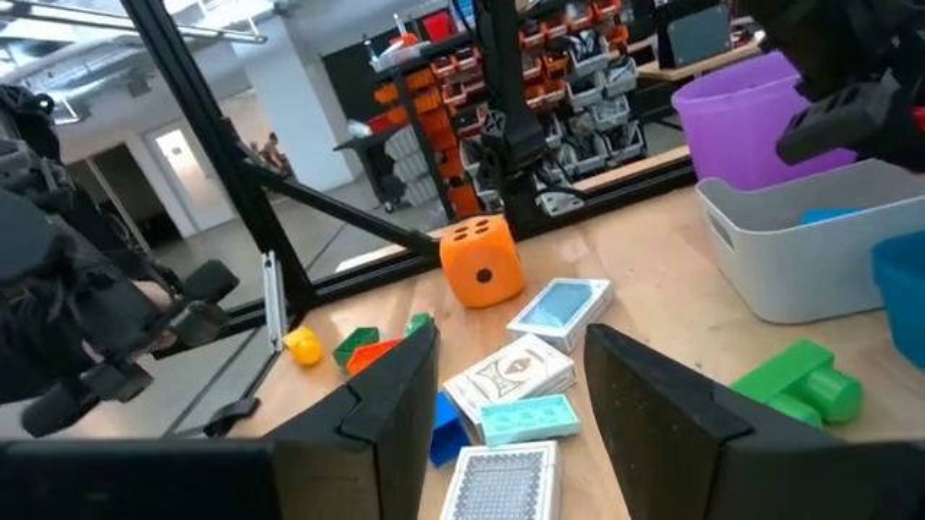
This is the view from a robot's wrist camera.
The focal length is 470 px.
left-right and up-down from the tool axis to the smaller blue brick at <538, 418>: 0.039 meters right / 0.158 meters down.
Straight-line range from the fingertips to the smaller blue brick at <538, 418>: 0.233 meters.
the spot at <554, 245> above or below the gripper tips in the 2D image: Above.
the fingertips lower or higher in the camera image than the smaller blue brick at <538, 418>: Higher.
